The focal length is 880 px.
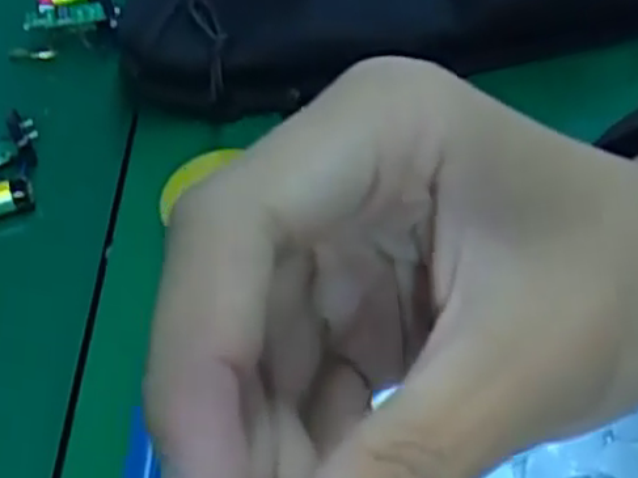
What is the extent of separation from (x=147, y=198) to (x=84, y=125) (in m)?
0.05

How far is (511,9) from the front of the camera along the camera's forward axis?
43.9 centimetres

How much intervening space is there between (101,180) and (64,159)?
0.072ft

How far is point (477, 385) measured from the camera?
5.37 inches

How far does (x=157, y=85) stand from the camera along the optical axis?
0.45 metres

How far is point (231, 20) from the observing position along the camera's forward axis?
438 millimetres

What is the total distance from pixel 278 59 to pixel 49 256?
0.491 feet

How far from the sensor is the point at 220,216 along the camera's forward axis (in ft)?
0.41

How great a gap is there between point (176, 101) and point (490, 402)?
0.35 m

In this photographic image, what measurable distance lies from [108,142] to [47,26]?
8.8cm

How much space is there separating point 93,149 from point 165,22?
0.08 metres

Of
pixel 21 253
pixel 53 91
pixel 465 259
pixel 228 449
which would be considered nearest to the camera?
pixel 228 449

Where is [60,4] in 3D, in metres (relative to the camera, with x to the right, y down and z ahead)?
(-0.151, -0.138, 0.517)

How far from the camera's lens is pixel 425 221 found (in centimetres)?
15.1

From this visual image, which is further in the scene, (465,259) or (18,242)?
(18,242)

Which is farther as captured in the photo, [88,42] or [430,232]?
[88,42]

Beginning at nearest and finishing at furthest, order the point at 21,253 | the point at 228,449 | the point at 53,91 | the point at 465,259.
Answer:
the point at 228,449 < the point at 465,259 < the point at 21,253 < the point at 53,91

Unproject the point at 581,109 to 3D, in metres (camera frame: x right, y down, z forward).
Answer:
(0.148, -0.073, 0.491)

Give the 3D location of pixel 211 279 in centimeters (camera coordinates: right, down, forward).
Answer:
(-1.5, 0.5, 12.0)

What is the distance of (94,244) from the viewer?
1.457 ft

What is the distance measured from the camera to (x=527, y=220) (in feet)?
0.49

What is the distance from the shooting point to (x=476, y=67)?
1.503 ft

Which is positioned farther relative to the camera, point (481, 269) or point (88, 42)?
point (88, 42)
